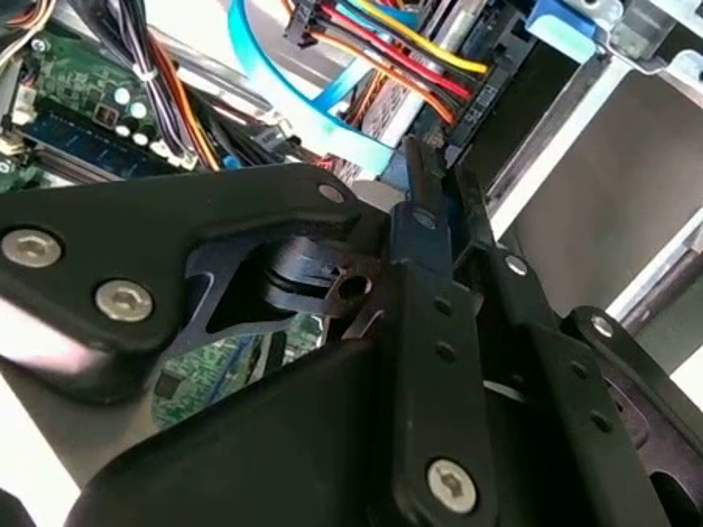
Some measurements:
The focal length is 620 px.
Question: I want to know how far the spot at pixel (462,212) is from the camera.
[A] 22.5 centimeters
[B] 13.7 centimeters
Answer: B

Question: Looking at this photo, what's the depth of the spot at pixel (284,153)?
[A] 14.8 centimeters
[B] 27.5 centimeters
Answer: B

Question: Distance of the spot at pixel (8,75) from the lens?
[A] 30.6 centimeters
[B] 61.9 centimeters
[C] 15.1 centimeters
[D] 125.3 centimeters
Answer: A

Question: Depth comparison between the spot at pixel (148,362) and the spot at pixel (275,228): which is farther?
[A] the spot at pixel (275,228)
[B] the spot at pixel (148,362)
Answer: A

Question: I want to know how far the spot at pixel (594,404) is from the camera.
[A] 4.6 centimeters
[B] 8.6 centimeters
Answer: B

